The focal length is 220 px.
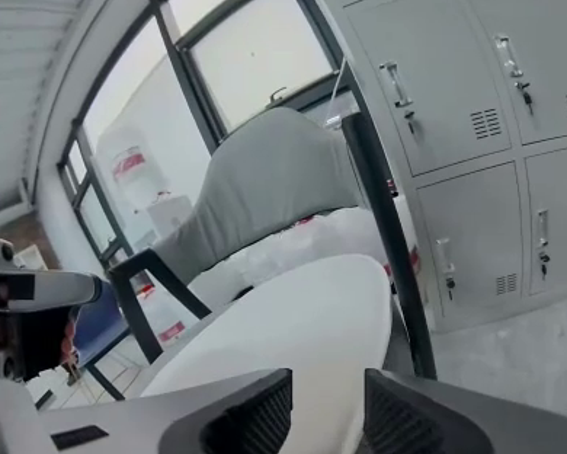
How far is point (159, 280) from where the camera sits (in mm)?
467

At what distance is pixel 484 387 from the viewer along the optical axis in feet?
1.088

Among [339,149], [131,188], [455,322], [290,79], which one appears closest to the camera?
[339,149]

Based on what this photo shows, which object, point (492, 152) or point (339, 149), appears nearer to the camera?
point (339, 149)

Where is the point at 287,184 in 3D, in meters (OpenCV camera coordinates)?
(0.007, -0.096, 0.496)

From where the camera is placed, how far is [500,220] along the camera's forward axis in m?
0.405

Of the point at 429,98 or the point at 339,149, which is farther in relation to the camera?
the point at 429,98

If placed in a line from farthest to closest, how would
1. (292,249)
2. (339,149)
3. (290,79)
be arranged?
(290,79), (292,249), (339,149)

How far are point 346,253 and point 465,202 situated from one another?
1.543 feet

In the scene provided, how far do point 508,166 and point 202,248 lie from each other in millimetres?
784

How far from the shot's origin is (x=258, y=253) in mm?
1066

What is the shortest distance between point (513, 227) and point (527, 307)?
0.313 meters

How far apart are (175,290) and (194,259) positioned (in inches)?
3.35

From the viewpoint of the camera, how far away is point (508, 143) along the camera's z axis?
0.352 meters

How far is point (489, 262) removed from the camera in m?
0.444

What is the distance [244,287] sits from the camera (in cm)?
138.3

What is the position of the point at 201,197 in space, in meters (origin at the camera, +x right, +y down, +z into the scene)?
(-0.212, -0.079, 0.571)

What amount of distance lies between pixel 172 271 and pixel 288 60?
4.353 feet

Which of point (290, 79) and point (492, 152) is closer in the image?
point (492, 152)

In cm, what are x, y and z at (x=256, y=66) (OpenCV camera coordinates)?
(-19.7, -101.0, 127.5)

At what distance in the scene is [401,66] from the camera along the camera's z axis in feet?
1.356

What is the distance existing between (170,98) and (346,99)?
51.57 inches

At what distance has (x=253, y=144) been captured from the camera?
53.1cm
